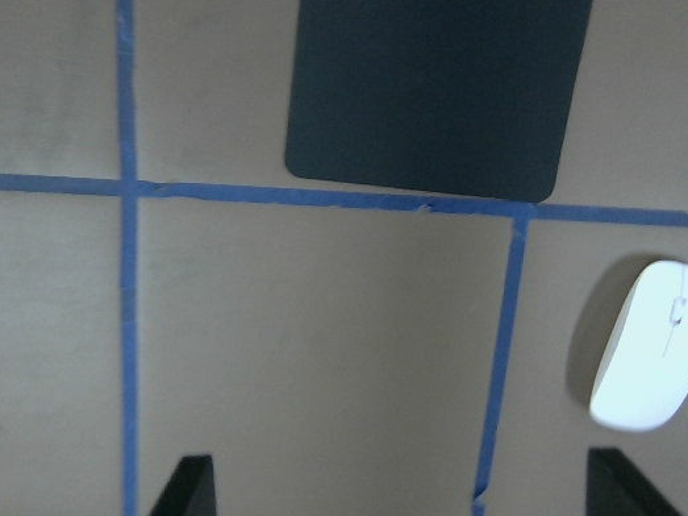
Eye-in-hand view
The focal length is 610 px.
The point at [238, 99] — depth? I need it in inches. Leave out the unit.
13.8
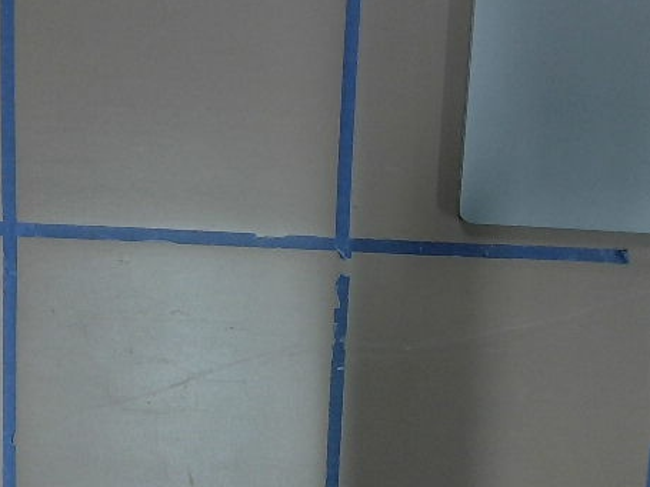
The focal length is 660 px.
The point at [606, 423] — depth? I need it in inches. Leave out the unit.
19.1
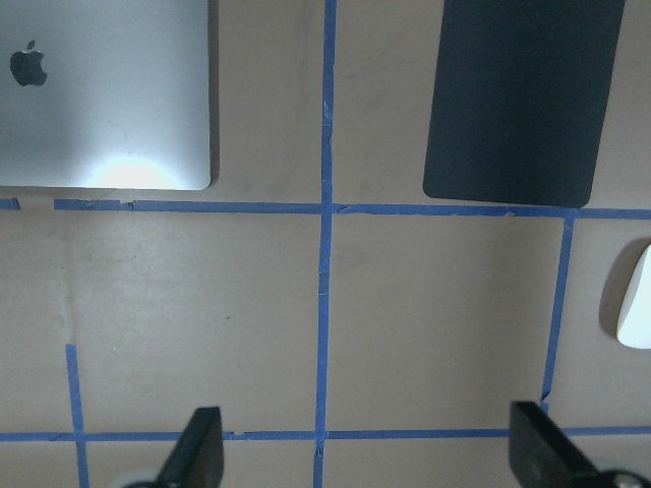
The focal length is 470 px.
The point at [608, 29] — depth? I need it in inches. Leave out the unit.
16.7
